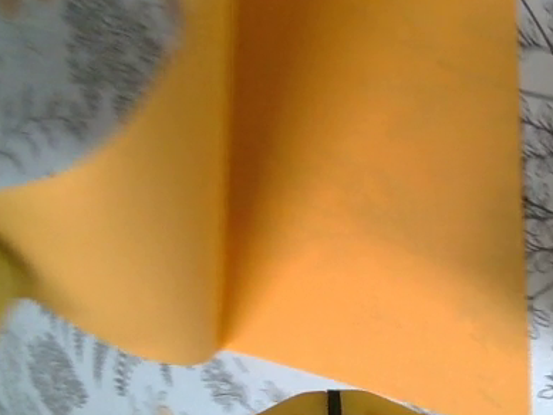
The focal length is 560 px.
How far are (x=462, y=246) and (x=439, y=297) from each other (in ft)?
0.044

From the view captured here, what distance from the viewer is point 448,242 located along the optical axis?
116mm

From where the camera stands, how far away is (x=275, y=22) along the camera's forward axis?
14.3 centimetres

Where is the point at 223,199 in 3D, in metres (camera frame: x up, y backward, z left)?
(0.002, -0.170, 0.016)

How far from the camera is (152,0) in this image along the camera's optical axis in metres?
0.181

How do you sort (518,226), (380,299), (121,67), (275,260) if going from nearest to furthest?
(518,226) < (380,299) < (275,260) < (121,67)

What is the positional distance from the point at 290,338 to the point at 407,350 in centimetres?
4.0

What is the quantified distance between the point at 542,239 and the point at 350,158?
4.8cm

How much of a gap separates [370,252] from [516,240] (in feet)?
0.121

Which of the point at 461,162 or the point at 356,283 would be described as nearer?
the point at 461,162

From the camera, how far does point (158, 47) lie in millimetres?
183

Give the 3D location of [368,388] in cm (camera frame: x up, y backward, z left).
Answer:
(-4.6, -14.1, -2.4)

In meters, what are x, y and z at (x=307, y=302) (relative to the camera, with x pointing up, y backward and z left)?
(-0.026, -0.152, -0.009)

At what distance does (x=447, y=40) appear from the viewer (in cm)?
10.9

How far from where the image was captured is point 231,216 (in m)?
0.170

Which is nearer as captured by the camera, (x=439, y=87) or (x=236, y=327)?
(x=439, y=87)

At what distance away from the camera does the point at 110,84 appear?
0.210 meters

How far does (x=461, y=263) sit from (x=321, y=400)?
0.047m

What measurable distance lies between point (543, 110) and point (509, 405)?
0.061 meters

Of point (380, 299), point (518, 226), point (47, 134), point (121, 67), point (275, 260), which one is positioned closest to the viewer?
point (518, 226)

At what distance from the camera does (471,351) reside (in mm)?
117

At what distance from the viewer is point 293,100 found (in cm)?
14.3

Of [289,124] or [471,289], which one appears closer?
[471,289]
